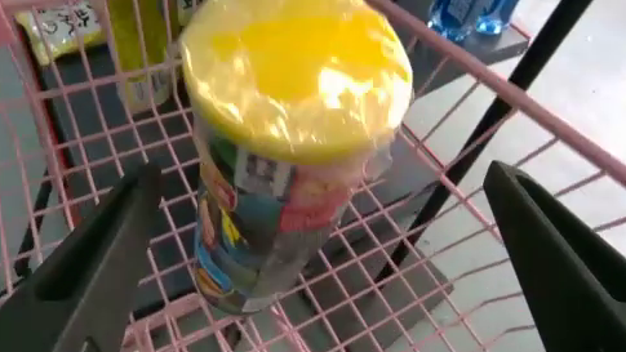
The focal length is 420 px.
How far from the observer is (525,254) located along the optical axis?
0.107 m

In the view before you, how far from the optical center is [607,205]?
132.6 centimetres

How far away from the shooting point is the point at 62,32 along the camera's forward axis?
0.457 meters

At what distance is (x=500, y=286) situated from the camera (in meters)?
1.062

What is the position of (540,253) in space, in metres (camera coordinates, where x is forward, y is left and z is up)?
(0.101, -0.053, -0.018)

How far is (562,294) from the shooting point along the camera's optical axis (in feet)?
0.304

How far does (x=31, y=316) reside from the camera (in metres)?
0.071

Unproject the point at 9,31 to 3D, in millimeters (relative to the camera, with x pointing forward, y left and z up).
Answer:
(239, 179, 85)

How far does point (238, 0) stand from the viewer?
0.128m

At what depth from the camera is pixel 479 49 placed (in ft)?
2.186

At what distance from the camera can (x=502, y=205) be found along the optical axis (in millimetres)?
119
